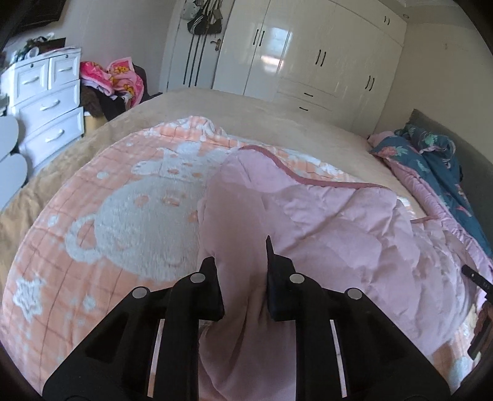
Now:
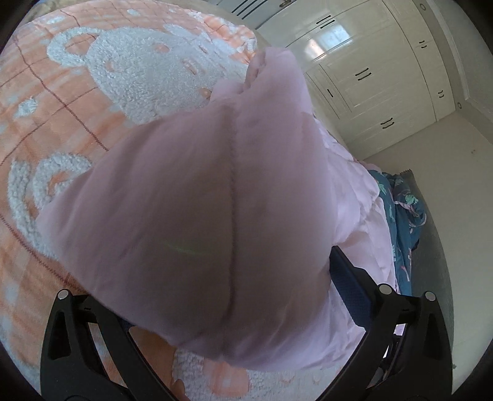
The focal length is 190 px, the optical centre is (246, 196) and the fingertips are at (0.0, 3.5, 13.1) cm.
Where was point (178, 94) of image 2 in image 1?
[176, 235]
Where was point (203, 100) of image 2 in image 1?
[195, 225]
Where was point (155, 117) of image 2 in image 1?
[170, 268]
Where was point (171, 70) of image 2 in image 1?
[159, 217]
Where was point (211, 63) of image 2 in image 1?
[186, 181]
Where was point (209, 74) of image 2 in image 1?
[189, 194]
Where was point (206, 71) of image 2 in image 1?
[185, 193]
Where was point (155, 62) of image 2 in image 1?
[145, 219]
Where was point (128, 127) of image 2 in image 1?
[156, 285]
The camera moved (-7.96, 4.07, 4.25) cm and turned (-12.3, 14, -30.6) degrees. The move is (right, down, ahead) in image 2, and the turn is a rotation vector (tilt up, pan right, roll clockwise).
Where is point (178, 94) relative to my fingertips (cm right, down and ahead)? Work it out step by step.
In image 1: (176, 235)
Lens distortion: significant, but it mostly cancels in the depth
With the camera's turn undone = (176, 235) rotated by (12.3, -14, 30.6) degrees = (118, 138)
Parallax in x = 118 - 178 = -60 px
Pixels from centre = 118 - 246 = -128 px
Depth = (focal length × move right - pixels from centre × move ahead) / parallax = (190 × (-7.96) - (-128) × 4.25) / (-60) = (-1512.4 - (-544)) / (-60) = -968.4 / (-60) = 16.1 cm
Right of the camera ≈ -6.7 cm
Down from the camera ≈ -10.1 cm
From the fingertips = (right, down, depth) - fingertips = (-6.7, -10.1, 16.1) - (0.0, 3.5, 13.1) = (-6.7, -13.6, 3.0) cm
Between the fingers? no
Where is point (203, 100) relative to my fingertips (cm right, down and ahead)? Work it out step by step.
In image 1: (195, 225)
Lens distortion: significant, but it mostly cancels in the depth
With the camera's turn undone = (195, 225) rotated by (12.3, -14, 30.6) degrees = (145, 140)
Parallax in x = 145 - 203 = -58 px
Pixels from centre = 145 - 246 = -101 px
Depth = (focal length × move right - pixels from centre × move ahead) / parallax = (190 × (-7.96) - (-101) × 4.25) / (-58) = (-1512.4 - (-429.25)) / (-58) = -1083.15 / (-58) = 18.7 cm
Right of the camera ≈ -4.7 cm
Down from the camera ≈ -10.7 cm
From the fingertips = (right, down, depth) - fingertips = (-4.7, -10.7, 18.7) - (0.0, 3.5, 13.1) = (-4.7, -14.2, 5.6) cm
Between the fingers? no
